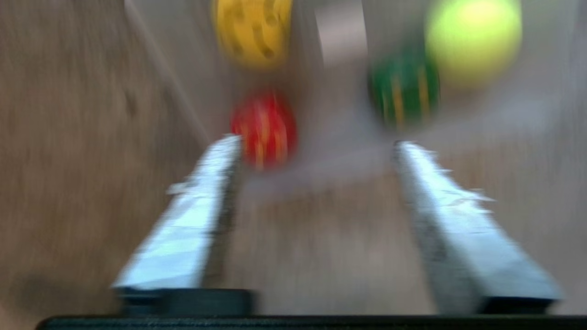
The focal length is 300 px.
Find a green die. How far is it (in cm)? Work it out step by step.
Location: (404, 91)
Edge pixels: (373, 101), (436, 70)
Size in pixels = sqrt((436 - 373)^2 + (101 - 70)^2) = 70 px
True size: about 5.6 cm
Depth = focal length * true size / size in pixels = 300 * 5.6 / 70 = 24.0 cm
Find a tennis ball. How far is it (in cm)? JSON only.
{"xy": [473, 39], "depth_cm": 21.2}
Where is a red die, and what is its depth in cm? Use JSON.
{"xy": [265, 128], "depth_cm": 25.1}
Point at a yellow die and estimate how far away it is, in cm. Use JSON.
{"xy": [252, 30], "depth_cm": 21.2}
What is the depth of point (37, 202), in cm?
35.5
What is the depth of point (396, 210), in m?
0.37
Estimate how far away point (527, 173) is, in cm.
35.1
